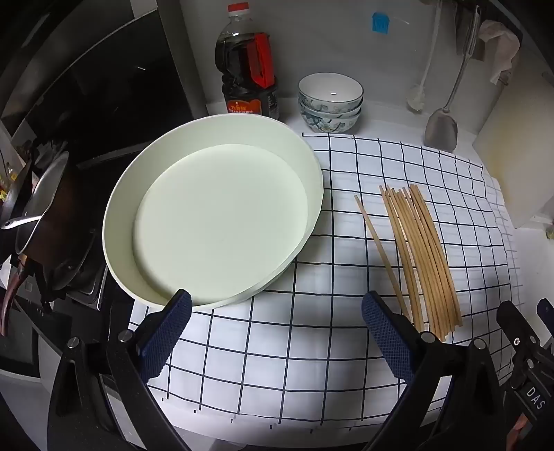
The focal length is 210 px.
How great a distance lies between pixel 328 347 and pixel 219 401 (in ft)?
0.464

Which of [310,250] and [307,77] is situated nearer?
[310,250]

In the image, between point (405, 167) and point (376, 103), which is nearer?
point (405, 167)

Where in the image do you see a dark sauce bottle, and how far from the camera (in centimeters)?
(247,66), 26.0 centimeters

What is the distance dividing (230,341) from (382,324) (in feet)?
0.620

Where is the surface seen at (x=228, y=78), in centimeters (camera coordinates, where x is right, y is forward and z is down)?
(-7.9, 27.4, -24.8)

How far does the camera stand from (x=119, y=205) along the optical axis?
0.809 feet

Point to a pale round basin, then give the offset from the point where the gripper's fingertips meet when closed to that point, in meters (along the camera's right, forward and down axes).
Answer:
[215,215], offset (-0.081, 0.140, -0.056)

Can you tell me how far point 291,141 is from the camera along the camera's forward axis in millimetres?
270

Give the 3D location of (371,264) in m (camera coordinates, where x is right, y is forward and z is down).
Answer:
(0.121, 0.254, 0.042)

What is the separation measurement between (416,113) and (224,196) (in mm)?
462

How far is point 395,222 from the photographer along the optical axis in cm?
27.6

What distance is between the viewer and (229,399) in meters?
0.182

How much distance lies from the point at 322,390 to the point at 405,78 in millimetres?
556

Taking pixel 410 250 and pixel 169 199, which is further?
pixel 169 199

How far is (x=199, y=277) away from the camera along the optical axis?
0.764 feet

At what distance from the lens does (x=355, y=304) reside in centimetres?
23.2

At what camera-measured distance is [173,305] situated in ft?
0.280

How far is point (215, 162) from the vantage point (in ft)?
1.034
